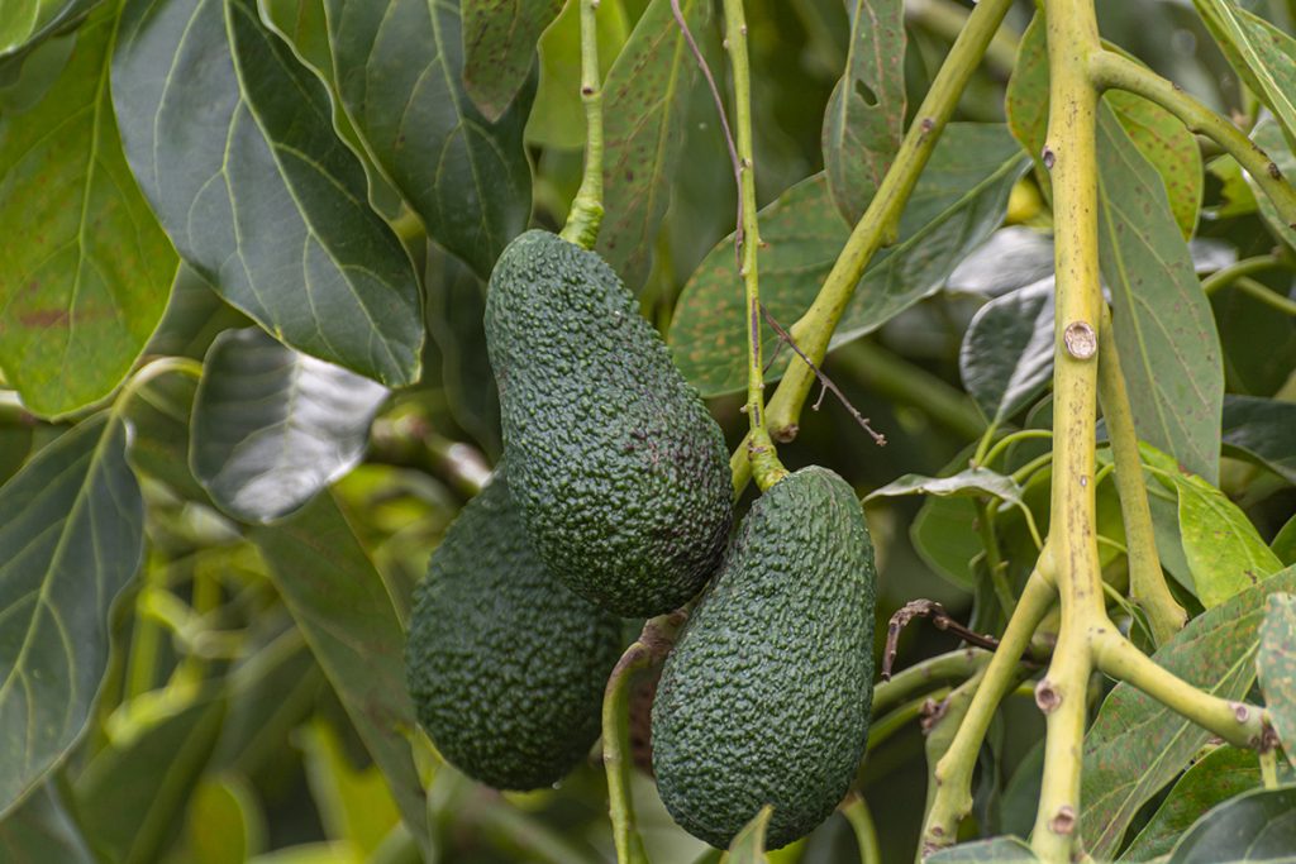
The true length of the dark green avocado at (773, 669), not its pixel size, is 9.9 cm.
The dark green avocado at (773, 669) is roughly 5.1 cm across.
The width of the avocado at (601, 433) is 5.3 cm.
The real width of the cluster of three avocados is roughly 12.4 cm.
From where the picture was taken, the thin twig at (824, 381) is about 65.2 cm away.
